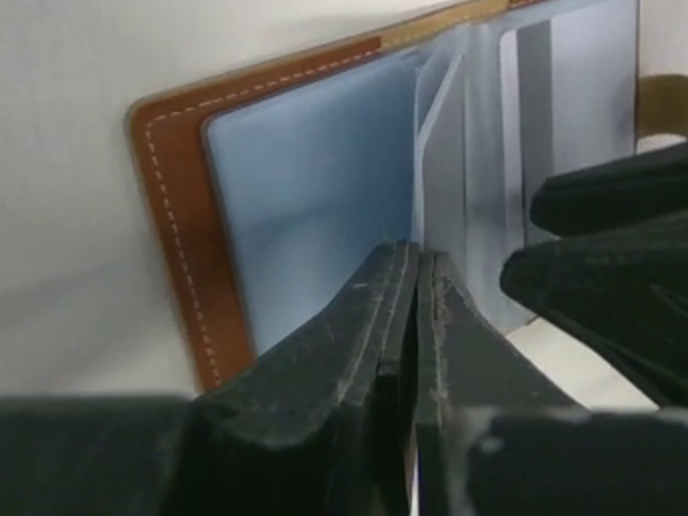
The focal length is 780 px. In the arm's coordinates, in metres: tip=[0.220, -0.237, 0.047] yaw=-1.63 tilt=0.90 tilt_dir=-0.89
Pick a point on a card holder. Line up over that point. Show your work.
Card holder: pixel (293, 177)
Going straight down, the gripper lands at: (308, 202)
Gap right in the image ≈ -0.003 m
Gap up in the image ≈ 0.007 m
Image right, in the arm's axes = (cos(yaw), sin(yaw)) = (cos(-1.63), sin(-1.63)) = (-0.059, -0.998)
Image up, in the arm's axes = (-sin(yaw), cos(yaw)) = (0.998, -0.059)
Move = gap right × image right + gap up × image up = -0.003 × (-0.059, -0.998) + 0.007 × (0.998, -0.059) = (0.007, 0.003) m
Target = tip + move = (0.220, -0.237) + (0.007, 0.003) = (0.227, -0.234) m
Distance to move = √(0.007² + 0.003²) = 0.008 m
Lined up before the move (within 0.02 m)? 0.008 < 0.02, so yes
